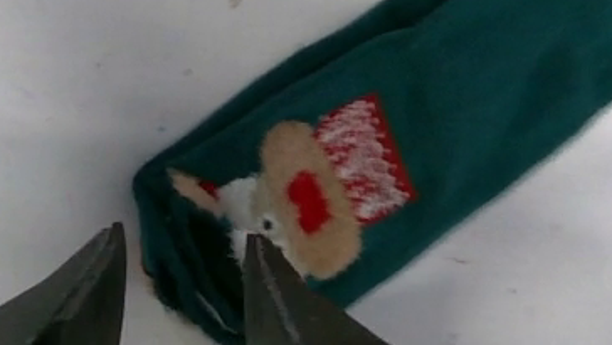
For the next grasp on the teal fabric at x=525, y=29, shift left or shift right?
=> Right
